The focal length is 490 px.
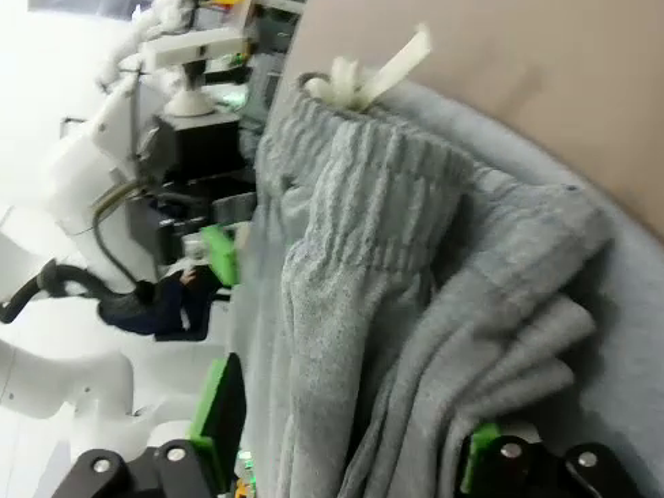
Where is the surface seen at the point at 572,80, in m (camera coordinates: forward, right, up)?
(0.162, 0.090, 0.063)

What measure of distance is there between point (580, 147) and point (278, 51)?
2.321 meters

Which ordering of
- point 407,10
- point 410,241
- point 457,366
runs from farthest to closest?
point 407,10, point 410,241, point 457,366

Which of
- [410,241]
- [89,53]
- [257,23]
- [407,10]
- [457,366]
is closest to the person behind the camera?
[457,366]

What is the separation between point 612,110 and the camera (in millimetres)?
142

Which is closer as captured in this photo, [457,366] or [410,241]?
[457,366]

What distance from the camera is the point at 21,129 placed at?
3.550 metres

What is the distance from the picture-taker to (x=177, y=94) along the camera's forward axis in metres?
0.344

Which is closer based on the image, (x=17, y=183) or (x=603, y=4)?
(x=603, y=4)

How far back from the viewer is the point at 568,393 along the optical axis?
12.6 cm

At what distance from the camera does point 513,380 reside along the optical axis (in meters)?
0.110

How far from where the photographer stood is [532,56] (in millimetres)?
185

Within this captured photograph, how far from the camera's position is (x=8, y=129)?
3.509 m

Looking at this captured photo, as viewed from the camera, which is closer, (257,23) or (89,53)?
(257,23)

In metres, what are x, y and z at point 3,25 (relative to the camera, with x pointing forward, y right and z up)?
(3.019, -2.644, 1.770)

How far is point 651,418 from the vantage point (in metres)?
0.102

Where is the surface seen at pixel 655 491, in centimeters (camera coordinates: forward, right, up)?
(9.7, 8.3, -6.3)

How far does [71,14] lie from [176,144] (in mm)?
3953

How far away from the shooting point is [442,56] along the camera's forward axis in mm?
261

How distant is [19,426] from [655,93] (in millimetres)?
3492

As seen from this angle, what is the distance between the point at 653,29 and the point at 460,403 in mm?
132

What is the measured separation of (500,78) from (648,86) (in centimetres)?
8.7
